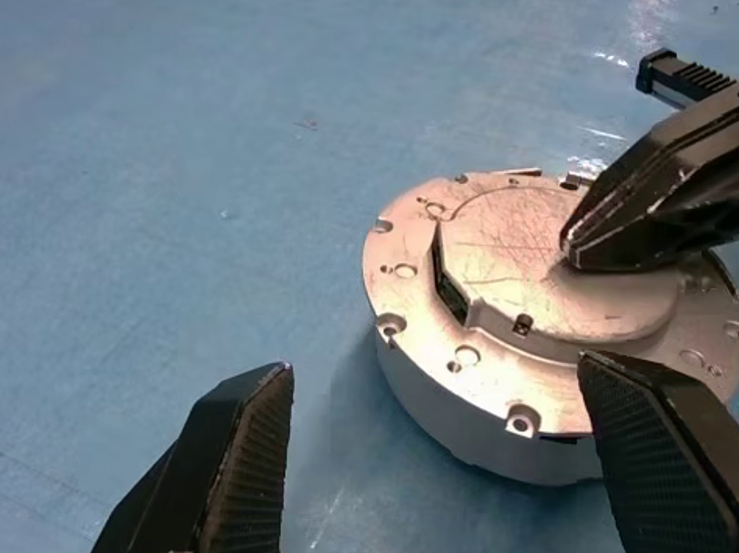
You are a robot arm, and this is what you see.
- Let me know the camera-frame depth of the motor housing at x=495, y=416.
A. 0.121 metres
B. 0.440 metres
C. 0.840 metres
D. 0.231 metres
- A
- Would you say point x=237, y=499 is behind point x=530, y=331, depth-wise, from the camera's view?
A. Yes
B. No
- B
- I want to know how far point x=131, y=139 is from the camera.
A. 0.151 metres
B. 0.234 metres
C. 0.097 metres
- B
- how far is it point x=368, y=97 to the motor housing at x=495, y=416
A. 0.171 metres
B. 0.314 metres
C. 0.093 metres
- A
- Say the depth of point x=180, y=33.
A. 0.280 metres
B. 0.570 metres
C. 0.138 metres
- A
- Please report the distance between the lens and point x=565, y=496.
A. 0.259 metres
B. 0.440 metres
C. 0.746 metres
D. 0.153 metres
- D
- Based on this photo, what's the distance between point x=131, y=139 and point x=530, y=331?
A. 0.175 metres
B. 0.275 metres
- A
